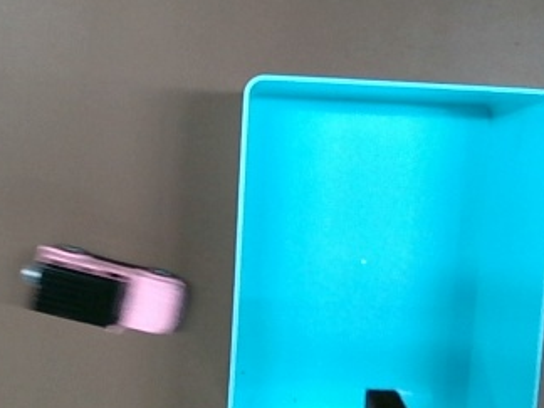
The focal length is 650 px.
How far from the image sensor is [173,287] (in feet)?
1.881

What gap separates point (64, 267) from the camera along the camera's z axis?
0.559 metres

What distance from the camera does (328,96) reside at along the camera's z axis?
0.553 meters

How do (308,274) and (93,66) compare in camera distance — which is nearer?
(93,66)

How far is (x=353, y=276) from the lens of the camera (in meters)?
0.604

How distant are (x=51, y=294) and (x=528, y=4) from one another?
494 millimetres

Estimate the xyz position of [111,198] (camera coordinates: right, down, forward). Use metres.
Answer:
(-0.143, -0.005, 0.571)

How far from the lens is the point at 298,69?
57.1cm

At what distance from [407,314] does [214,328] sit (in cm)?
17.7

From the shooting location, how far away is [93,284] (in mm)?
556

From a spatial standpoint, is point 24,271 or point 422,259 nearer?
point 24,271

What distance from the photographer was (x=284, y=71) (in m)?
0.570

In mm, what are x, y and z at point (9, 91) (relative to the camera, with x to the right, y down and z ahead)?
(-229, -98, 545)

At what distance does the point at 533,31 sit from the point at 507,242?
19.3cm

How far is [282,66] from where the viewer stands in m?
0.570

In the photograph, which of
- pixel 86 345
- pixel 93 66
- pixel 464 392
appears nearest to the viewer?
pixel 93 66

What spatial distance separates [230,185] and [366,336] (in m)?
0.188

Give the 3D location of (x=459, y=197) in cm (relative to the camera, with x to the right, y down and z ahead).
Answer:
(16.8, -0.7, 60.3)

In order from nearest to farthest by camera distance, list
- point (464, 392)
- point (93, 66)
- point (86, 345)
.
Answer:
1. point (93, 66)
2. point (86, 345)
3. point (464, 392)

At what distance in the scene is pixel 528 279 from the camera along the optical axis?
1.730ft

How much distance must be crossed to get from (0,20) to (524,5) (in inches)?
18.19

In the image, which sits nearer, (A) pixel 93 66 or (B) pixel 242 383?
(A) pixel 93 66

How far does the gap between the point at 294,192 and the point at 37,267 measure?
238 millimetres
